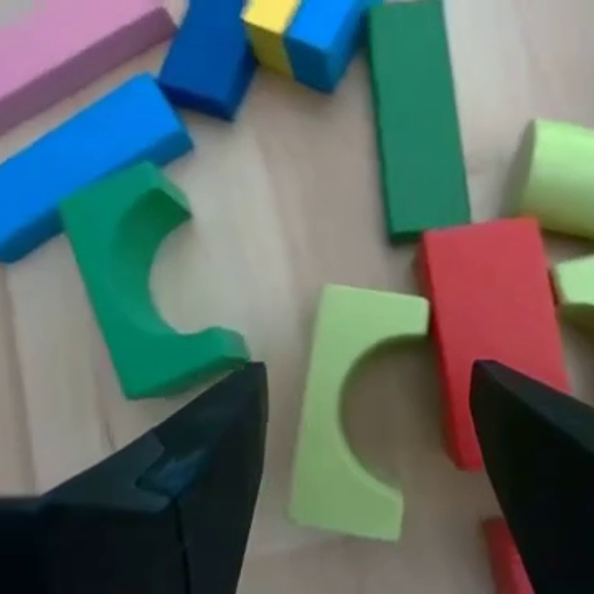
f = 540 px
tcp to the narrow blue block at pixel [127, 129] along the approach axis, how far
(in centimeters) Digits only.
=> 8.1
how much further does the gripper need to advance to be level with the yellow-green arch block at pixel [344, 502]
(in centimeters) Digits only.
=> 0.9
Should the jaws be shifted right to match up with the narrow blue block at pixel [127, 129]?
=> Nope
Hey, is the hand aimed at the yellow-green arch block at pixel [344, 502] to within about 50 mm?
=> Yep
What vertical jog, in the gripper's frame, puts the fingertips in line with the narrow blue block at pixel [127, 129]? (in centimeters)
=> 4.6 up
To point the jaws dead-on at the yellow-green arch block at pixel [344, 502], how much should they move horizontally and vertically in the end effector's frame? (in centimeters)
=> 0.5 left / 3.7 down
